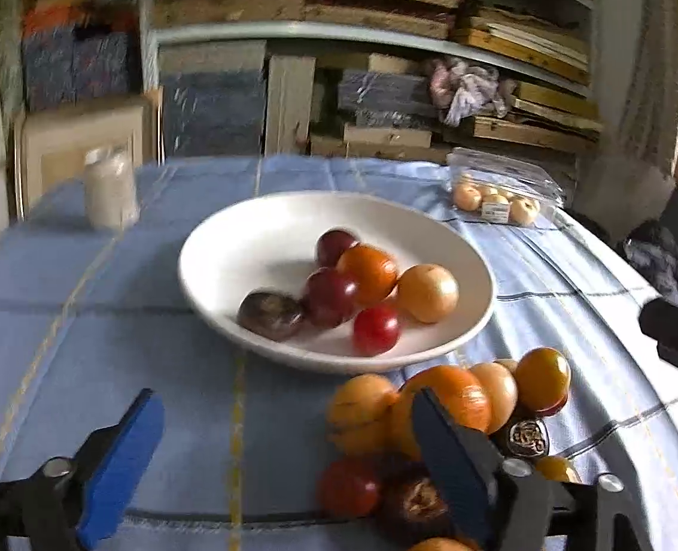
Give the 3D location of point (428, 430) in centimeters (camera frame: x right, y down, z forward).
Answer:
(2.7, 4.4, 9.7)

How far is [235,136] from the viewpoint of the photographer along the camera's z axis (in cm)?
127.5

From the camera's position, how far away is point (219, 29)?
1.026m

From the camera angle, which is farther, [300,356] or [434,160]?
[434,160]

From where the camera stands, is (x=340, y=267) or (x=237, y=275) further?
(x=237, y=275)

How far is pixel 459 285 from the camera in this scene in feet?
1.009

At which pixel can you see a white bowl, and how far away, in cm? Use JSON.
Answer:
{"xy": [227, 222], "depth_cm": 33.7}

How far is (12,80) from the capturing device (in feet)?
2.910

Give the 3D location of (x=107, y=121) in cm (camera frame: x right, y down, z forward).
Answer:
(-80.0, -56.7, 103.8)

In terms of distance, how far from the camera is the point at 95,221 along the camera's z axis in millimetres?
358

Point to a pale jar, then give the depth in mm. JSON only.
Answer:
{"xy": [111, 189], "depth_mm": 343}

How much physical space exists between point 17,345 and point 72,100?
140.8 centimetres

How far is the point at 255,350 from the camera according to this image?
0.203 meters

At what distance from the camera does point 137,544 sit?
12.0cm

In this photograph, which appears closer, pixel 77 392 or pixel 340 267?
pixel 77 392

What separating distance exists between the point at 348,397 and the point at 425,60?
1.516 metres

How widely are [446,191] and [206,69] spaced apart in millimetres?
1045

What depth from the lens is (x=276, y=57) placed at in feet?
3.804

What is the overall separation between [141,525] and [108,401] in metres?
0.088
